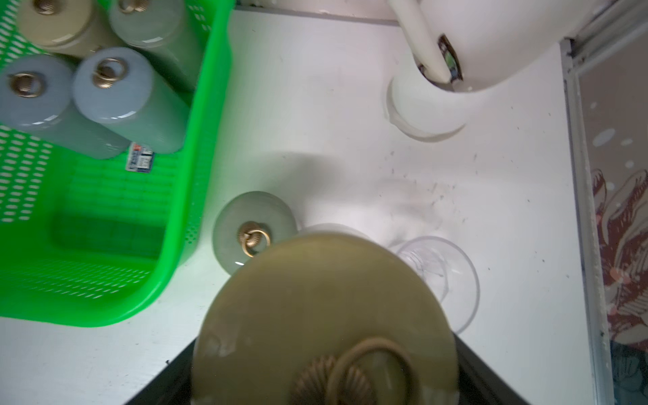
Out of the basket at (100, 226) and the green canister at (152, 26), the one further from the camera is the basket.
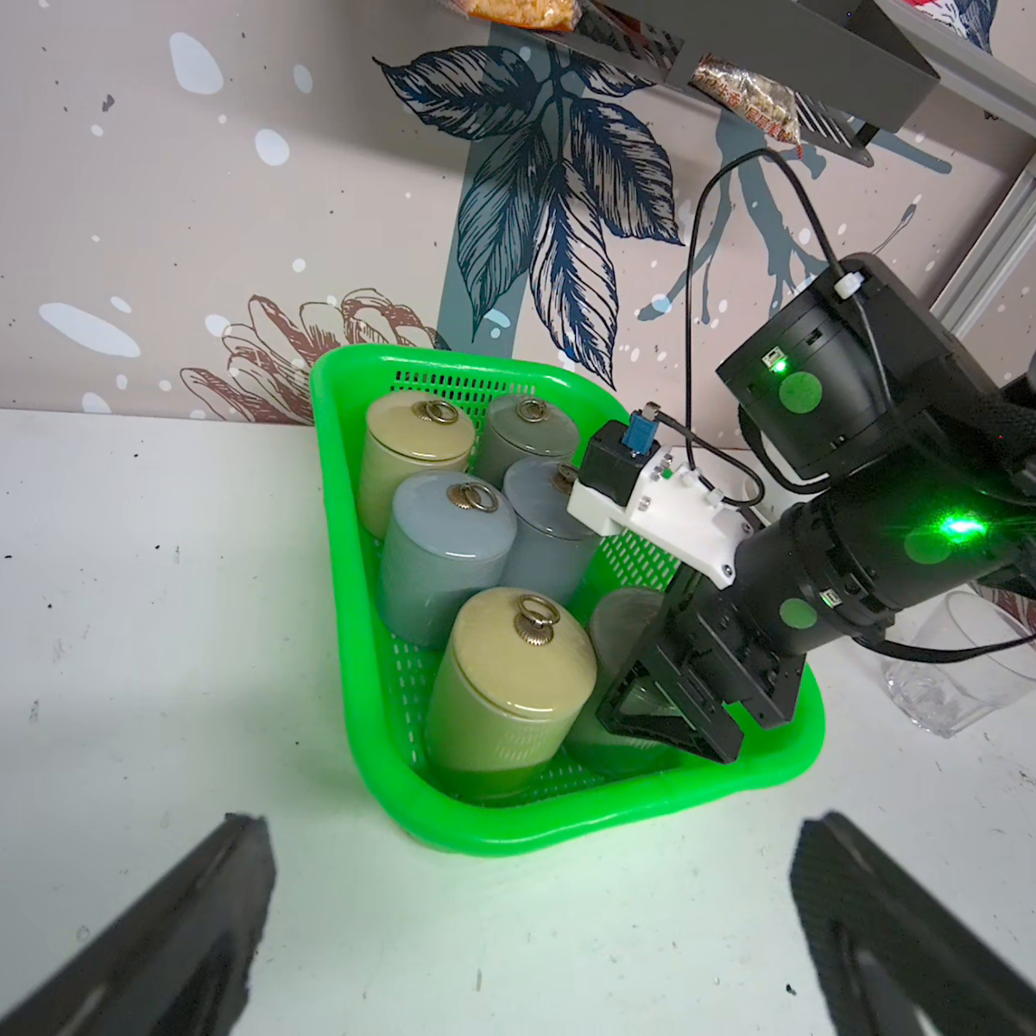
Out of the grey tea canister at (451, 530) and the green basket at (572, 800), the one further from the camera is the grey tea canister.
